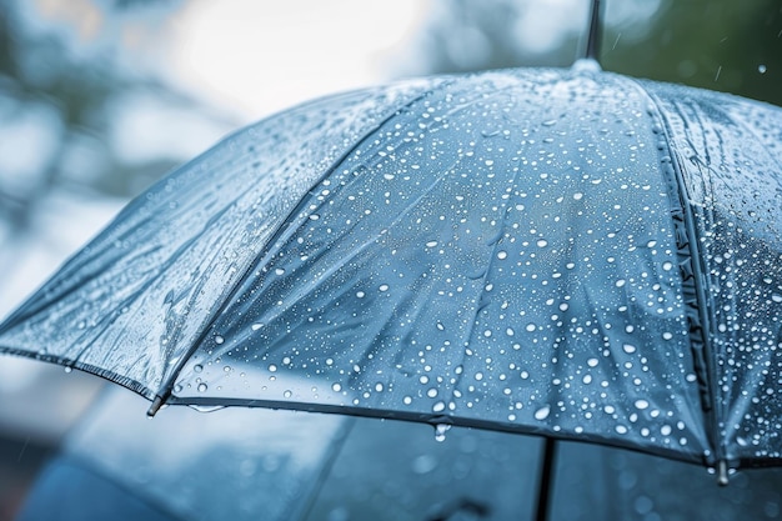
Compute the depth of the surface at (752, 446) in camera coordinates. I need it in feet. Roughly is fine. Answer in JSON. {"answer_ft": 3}
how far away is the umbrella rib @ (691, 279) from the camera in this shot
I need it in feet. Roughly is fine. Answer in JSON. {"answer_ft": 4}
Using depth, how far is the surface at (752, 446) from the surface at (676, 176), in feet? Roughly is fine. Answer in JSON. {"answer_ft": 1}
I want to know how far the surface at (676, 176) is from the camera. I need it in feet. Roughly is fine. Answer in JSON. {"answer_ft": 4}
